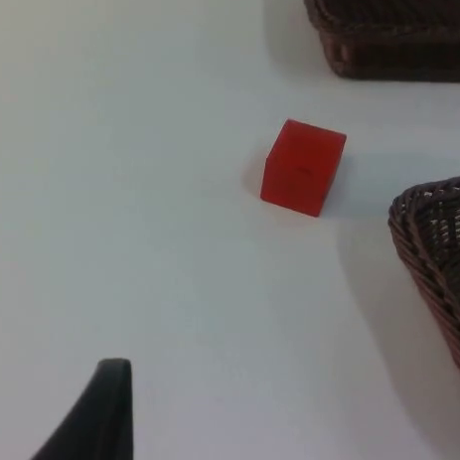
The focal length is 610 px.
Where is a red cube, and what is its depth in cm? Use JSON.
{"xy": [302, 161], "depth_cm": 45.9}
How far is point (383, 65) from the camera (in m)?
0.556
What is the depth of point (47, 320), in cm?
44.0
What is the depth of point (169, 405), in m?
0.400
